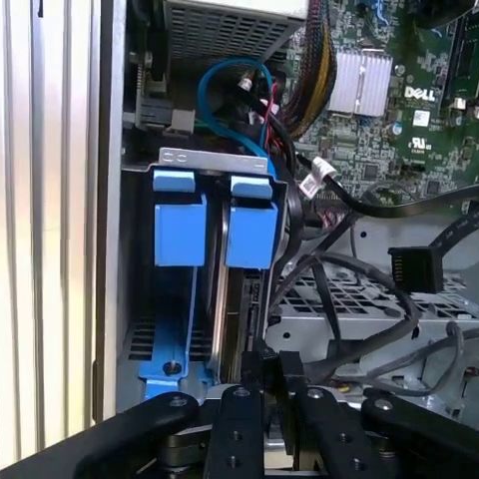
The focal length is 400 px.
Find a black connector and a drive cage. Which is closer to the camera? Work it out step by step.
Black connector: pixel (412, 267), depth: about 12.2 cm
Drive cage: pixel (208, 156), depth: about 15.7 cm
Depths: 12.2 < 15.7
Answer: black connector
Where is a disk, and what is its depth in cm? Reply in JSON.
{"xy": [250, 223], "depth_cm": 16.6}
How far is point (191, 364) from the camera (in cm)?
21.9
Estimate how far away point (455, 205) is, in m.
0.339
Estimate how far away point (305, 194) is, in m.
0.226
